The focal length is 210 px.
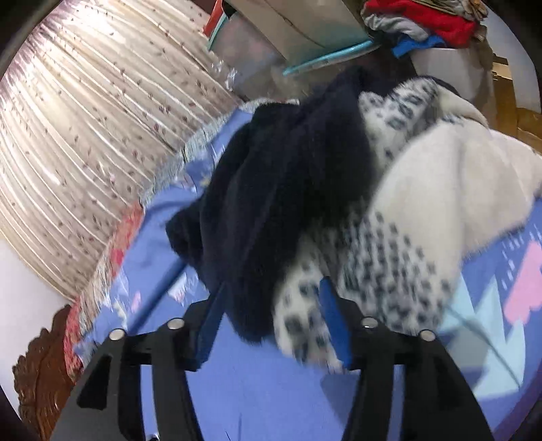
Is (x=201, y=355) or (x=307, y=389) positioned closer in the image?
(x=201, y=355)

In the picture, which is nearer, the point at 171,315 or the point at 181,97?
the point at 171,315

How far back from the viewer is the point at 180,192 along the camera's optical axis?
21.64 inches

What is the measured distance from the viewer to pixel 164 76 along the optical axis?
886mm

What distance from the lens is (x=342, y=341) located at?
7.6cm

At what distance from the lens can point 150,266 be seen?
0.564 m

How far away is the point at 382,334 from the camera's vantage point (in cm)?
7.1

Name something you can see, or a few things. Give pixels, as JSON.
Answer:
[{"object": "white spotted fleece garment", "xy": [390, 258]}, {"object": "navy fleece garment", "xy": [281, 190]}]

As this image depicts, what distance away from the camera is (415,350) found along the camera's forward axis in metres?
0.059

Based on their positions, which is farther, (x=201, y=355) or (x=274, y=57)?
(x=274, y=57)

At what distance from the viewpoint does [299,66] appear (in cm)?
49.7

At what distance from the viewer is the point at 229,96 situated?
115.8 cm

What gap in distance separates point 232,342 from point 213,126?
69.1 centimetres

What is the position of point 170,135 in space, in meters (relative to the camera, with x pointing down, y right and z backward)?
(-0.589, -0.623, -1.079)

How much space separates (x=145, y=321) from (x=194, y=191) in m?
0.449

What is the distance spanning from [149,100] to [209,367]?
135.1 cm

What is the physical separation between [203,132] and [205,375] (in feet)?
2.417

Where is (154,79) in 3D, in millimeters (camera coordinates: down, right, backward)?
(-916, -711, -865)
